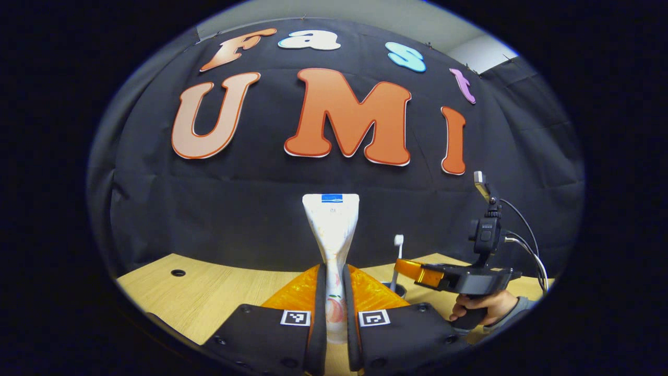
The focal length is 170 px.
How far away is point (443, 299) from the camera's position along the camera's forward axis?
0.304 m

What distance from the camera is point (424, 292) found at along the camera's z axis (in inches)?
14.35

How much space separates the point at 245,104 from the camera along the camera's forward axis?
1.193 ft

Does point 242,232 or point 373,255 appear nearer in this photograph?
point 242,232

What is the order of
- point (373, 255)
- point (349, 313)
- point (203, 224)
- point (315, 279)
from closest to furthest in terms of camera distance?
point (349, 313), point (315, 279), point (203, 224), point (373, 255)

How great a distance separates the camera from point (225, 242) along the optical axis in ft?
1.367

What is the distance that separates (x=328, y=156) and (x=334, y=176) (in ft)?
0.205

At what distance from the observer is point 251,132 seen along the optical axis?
38.2 cm

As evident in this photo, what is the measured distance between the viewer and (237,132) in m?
0.374

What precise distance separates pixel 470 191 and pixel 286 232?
78.4cm

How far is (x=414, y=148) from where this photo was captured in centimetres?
47.7

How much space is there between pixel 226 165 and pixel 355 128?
37.3 centimetres

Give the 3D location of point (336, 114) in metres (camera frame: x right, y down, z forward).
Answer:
(0.008, -0.238, 0.411)

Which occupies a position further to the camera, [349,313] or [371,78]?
[371,78]

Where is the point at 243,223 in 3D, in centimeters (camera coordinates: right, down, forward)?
(-25.6, 10.2, 42.0)

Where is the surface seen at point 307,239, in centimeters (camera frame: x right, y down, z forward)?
(-7.8, 16.1, 46.7)

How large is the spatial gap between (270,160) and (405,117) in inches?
17.05

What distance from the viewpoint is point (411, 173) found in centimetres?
49.2

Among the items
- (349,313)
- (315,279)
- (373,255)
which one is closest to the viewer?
(349,313)

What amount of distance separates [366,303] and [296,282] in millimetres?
54

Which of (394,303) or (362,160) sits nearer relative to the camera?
(394,303)

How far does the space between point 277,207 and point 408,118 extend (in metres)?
0.509

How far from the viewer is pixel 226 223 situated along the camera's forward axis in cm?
40.9
